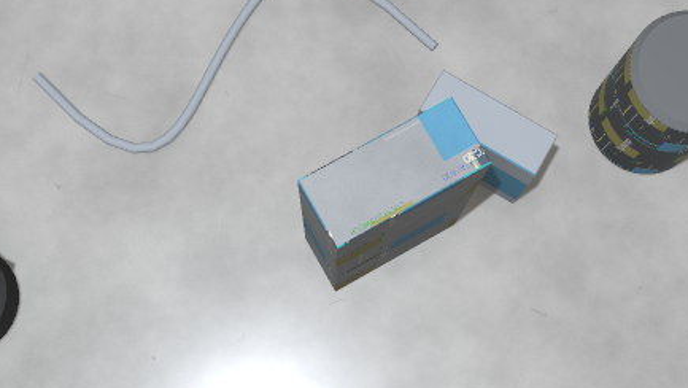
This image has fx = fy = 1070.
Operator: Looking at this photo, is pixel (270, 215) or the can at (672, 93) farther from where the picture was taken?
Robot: pixel (270, 215)
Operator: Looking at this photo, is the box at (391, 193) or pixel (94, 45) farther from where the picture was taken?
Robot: pixel (94, 45)
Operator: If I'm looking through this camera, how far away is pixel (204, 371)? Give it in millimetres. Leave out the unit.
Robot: 674
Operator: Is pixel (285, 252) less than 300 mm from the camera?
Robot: no
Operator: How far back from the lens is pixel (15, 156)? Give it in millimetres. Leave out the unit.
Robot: 702
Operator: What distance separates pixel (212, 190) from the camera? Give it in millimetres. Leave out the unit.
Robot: 698
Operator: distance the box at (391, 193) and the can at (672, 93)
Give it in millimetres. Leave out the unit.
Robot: 188
